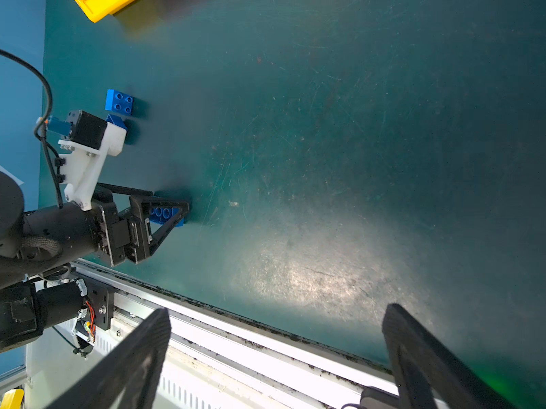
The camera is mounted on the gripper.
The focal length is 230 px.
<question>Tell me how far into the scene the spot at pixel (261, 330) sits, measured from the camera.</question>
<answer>26.8cm</answer>
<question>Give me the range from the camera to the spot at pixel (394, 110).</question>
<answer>19.7cm</answer>
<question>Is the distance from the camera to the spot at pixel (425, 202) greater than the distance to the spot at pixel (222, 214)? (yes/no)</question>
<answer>no</answer>
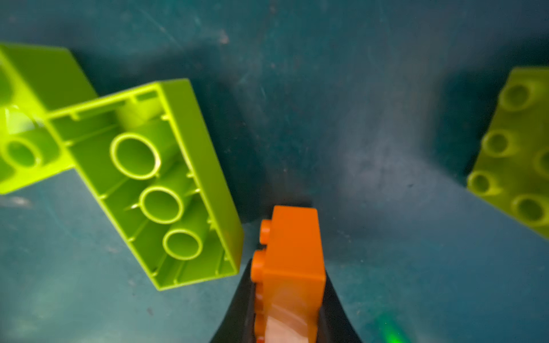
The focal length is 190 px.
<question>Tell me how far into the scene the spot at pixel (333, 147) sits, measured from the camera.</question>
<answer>8.1cm</answer>
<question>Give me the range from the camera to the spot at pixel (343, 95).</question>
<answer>7.3cm</answer>
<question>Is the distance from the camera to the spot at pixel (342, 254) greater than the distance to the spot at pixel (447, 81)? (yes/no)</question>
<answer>yes</answer>
